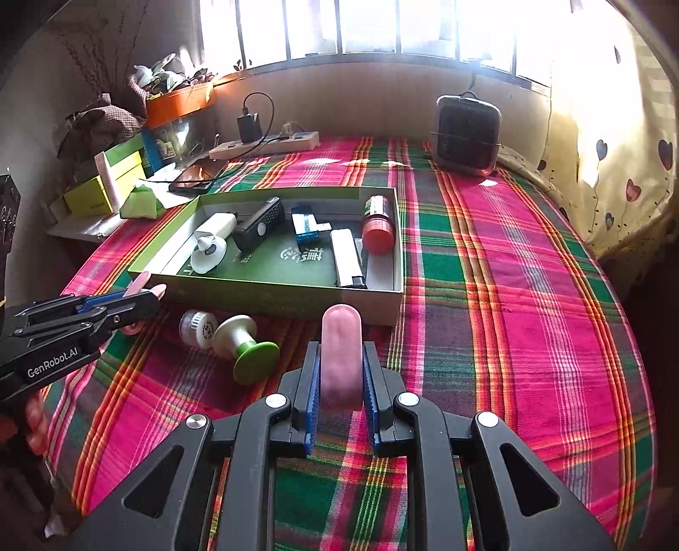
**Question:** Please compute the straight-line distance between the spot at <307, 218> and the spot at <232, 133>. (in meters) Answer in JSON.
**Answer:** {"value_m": 0.621}

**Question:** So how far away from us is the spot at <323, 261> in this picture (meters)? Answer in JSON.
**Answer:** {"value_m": 0.230}

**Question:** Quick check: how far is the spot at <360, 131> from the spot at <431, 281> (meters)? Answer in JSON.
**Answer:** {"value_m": 0.523}

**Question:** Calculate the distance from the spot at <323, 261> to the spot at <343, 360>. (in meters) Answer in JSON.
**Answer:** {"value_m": 0.136}

